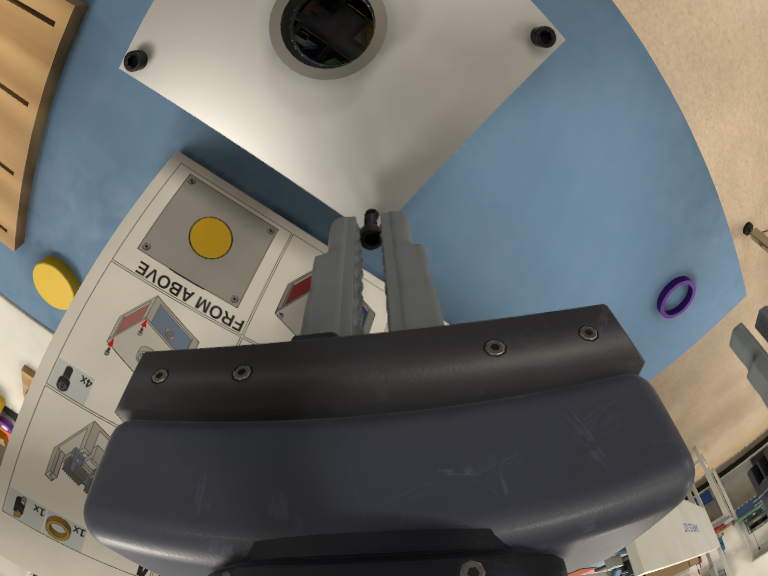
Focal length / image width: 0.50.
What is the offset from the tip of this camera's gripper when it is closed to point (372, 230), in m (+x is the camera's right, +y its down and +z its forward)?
(0.001, -0.001, -0.006)

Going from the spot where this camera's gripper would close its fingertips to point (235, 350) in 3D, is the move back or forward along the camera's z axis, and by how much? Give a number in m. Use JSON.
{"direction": "back", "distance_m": 0.084}

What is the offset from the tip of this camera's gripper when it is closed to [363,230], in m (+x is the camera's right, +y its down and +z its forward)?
(-0.003, -0.001, -0.005)

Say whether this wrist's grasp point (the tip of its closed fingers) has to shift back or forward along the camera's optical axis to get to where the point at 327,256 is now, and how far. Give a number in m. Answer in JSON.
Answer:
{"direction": "back", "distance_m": 0.032}

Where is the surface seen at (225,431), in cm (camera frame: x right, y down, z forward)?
(-2.8, 2.5, 6.1)

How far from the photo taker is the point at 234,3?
117mm

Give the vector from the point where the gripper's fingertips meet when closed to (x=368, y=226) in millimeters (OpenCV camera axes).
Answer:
(-1, -3, -4)

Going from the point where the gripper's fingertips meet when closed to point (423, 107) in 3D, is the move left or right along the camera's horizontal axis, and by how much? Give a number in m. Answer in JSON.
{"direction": "right", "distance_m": 0.022}

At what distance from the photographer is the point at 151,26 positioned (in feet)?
0.383

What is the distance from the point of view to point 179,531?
1.77 inches

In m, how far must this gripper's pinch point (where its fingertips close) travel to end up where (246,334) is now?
0.127

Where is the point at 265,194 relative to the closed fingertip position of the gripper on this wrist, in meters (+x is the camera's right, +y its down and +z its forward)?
(-0.083, -0.047, 0.110)

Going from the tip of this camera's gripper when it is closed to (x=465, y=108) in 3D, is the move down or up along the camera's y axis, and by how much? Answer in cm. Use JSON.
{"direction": "up", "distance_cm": 5.4}

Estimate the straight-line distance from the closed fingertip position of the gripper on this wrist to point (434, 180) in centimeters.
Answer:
13.1

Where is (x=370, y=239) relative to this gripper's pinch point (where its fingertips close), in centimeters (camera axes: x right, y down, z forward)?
(0.0, 0.2, 0.0)

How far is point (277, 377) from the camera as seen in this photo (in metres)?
0.071

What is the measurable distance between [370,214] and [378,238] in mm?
20

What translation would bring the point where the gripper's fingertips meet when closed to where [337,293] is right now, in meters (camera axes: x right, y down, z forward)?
(-0.008, 0.024, -0.050)
